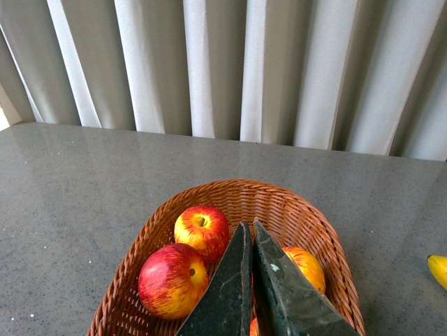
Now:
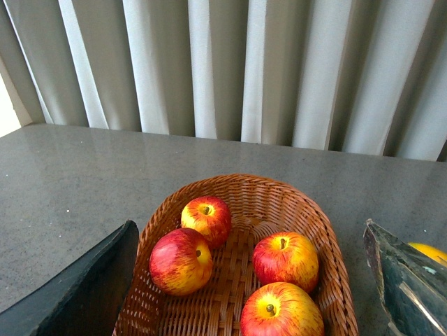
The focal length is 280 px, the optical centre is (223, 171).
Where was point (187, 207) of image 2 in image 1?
[181, 218]
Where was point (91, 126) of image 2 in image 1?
[83, 124]
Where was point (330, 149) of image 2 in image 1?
[333, 148]
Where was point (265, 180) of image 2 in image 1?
[266, 186]
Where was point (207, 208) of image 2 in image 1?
[202, 219]
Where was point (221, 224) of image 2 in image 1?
[217, 237]
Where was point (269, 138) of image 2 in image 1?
[270, 136]
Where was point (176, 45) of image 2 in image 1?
[170, 39]
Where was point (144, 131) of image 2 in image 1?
[138, 129]
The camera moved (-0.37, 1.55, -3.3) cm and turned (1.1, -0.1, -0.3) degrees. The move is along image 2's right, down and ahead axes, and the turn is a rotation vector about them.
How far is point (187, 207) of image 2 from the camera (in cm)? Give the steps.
Same point in image 1: (181, 218)
Lens distortion: small
Without the rotation = (181, 218) rotated by (-1.1, 0.1, 0.3) degrees = (181, 223)
Shift in y = 223 - 207 = 16 px
Pixels from centre = 223 - 171 = 52 px
Depth = (focal length * move down - pixels from centre * move ahead) / shift = (280 * 1.55 - 52 * (-3.3)) / 16 = (434 - (-171.6)) / 16 = 605.6 / 16 = 37.9 cm
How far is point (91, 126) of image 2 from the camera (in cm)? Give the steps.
Same point in image 1: (83, 124)
Lens distortion: small
Without the rotation = (83, 124) rotated by (-1.1, 0.1, 0.3) degrees = (84, 129)
Shift in x = 84 - 91 = -7 px, too small to triangulate
Depth ≈ 80.3 cm
